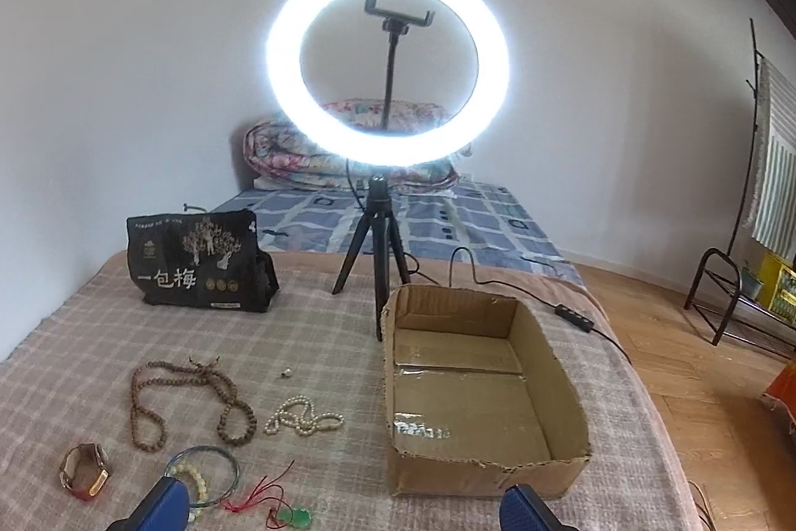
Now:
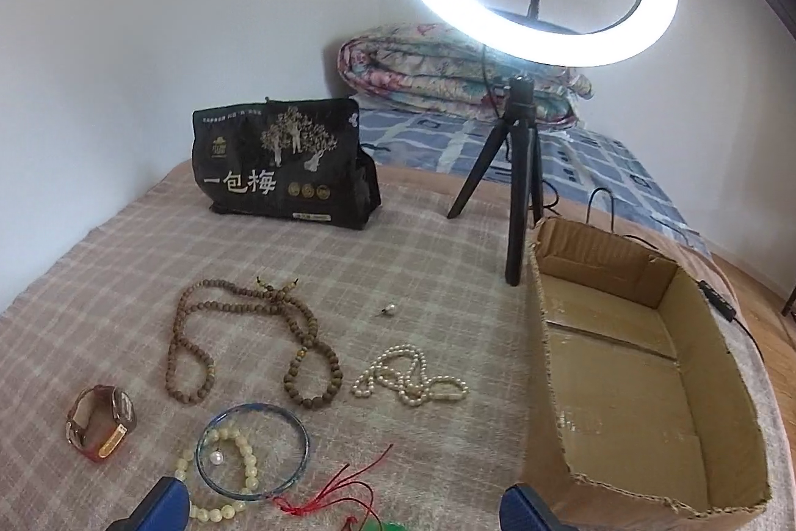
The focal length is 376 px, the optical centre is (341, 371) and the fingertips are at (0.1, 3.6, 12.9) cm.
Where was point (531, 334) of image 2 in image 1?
[387, 376]
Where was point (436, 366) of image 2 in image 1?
[322, 407]
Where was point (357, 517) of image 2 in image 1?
[276, 508]
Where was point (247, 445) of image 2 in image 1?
[197, 473]
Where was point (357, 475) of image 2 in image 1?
[272, 482]
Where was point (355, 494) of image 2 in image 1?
[273, 494]
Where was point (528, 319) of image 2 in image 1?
[388, 365]
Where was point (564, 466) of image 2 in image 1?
[393, 449]
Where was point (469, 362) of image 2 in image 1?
[345, 402]
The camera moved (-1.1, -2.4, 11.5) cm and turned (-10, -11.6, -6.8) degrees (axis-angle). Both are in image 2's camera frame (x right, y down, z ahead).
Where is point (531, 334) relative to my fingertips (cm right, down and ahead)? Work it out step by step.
In image 1: (387, 376)
Lens distortion: too large to triangulate
Depth by eye ~ 24.4 cm
Right of the camera ~ 13.7 cm
Down from the camera ~ -2.6 cm
From the fingertips = (right, down, depth) - fingertips = (13.7, -2.6, 24.4) - (0.1, 3.6, 12.9) = (13.6, -6.2, 11.5) cm
Is that point where the fingertips would close? no
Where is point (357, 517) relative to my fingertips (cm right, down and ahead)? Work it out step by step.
In image 1: (276, 508)
Lens distortion: small
Corrected for the turn = (276, 508) rotated by (10, 11.6, 6.8) degrees = (343, 432)
Shift in y = 432 - 517 = -85 px
Pixels from centre = 432 - 371 = 61 px
Depth = (focal length * move down - pixels from centre * move ahead) / shift = (376 * (-2.4) - 61 * 11.5) / (-85) = (-902.4 - 701.5) / (-85) = -1603.9 / (-85) = 18.9 cm
Right of the camera ~ 0.8 cm
Down from the camera ~ 7.7 cm
From the fingertips = (right, down, depth) - fingertips = (0.8, 7.7, 18.9) - (0.1, 3.6, 12.9) = (0.7, 4.1, 6.0) cm
Is that point where the fingertips would close? no
